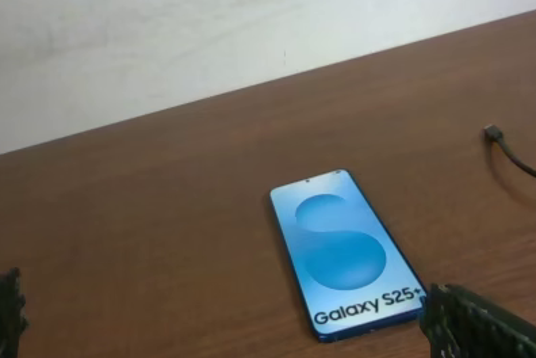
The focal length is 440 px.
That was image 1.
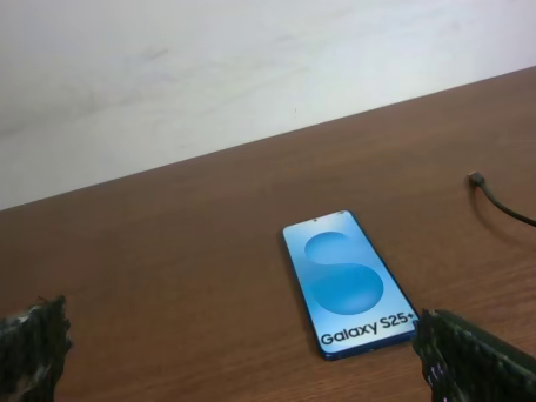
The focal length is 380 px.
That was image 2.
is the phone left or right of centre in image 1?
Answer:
Right.
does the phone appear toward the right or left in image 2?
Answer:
Right.
